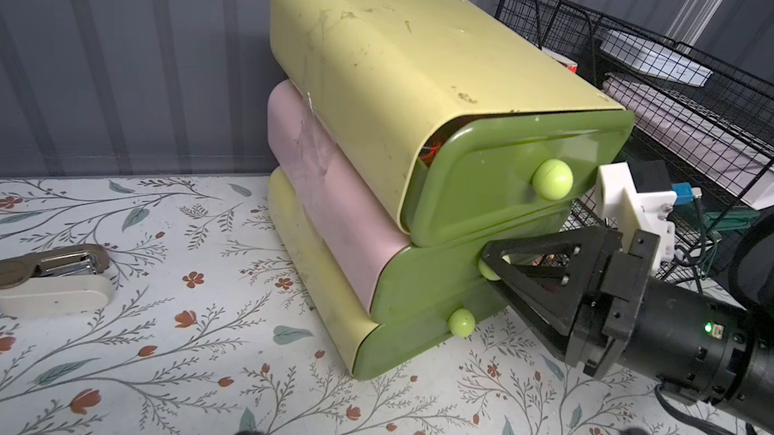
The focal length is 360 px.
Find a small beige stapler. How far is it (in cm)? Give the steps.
Pixel: (54, 281)
Opposite edges: (41, 251), (50, 314)
Apparent size = sqrt((50 - 41)**2 + (314 - 251)**2) = 64 px
Physical size ~ 4.5 cm
Distance from the camera = focal length * physical size / apparent size = 360 * 4.5 / 64 = 25.3 cm
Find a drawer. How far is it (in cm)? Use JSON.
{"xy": [372, 346], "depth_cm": 26.1}
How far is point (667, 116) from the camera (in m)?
0.50
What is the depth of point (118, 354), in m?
0.26
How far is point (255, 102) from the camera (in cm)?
42.2
